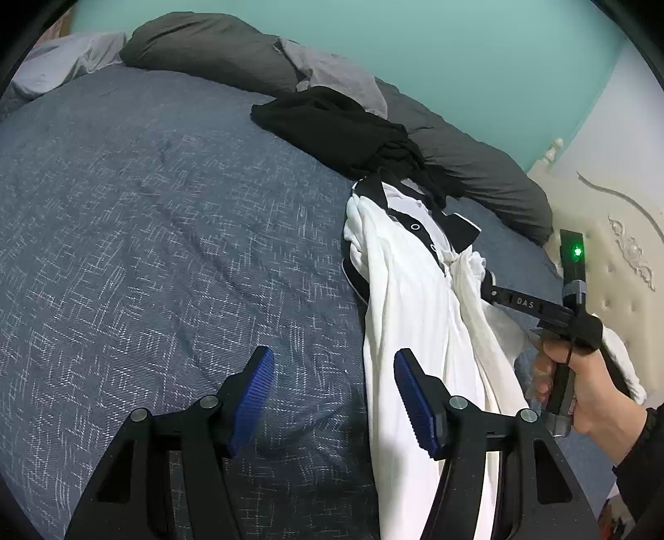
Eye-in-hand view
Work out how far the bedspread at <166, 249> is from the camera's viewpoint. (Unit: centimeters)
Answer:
16.0 centimeters
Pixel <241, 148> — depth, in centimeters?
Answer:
29.8 centimeters
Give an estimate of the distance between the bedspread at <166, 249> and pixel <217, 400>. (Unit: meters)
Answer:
0.137 meters
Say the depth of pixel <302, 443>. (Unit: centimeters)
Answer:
13.4 centimeters
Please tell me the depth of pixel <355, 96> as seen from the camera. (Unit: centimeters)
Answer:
50.2 centimeters
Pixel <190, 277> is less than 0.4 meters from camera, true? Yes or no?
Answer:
Yes
